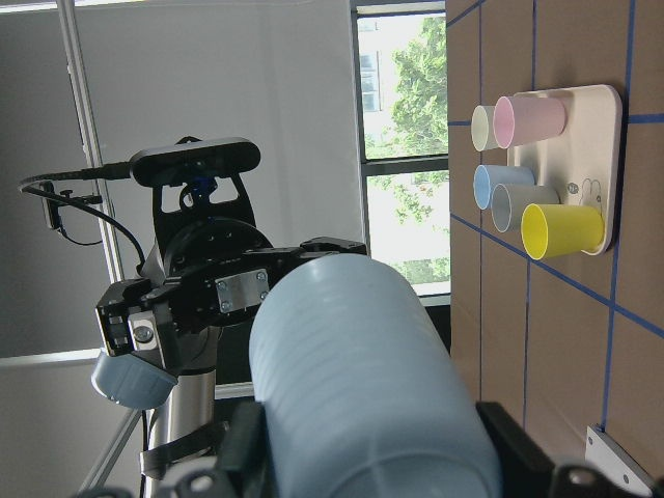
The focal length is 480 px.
Query: How far into the scene is pixel (187,94), counting from the camera? No need to be exact. Say it as you would aloud.
Result: sixty-four inches
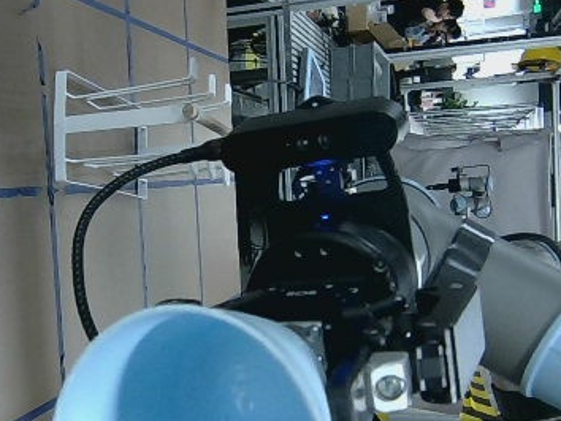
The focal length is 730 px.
Query: How far into the scene is pixel (392,361), counting from the camera? No need to be exact. Say it as you would aloud.
Result: nine inches
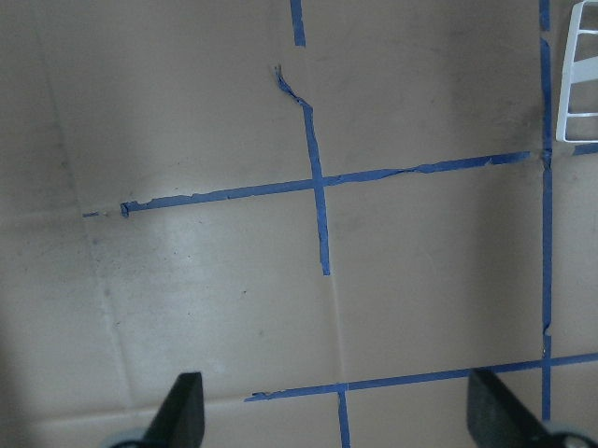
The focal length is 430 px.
Query: How far into the scene is pixel (561,298), counting from the camera? No need to be exact. Say it as you would aloud.
Result: nineteen inches
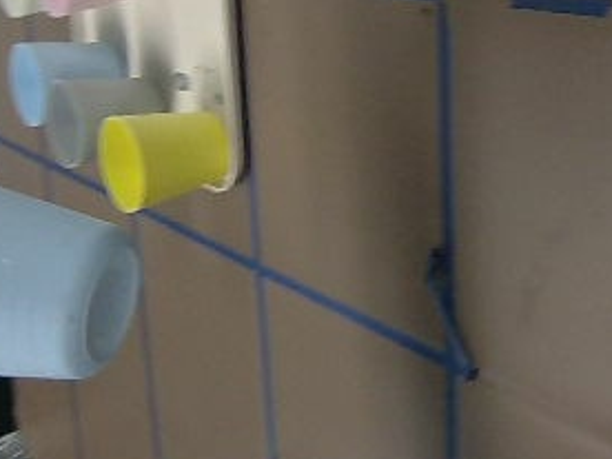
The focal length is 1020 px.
Query: How far into the scene is pixel (535,280), counting from the camera? No need to be exact. Say it as you would aloud.
Result: twenty-three inches
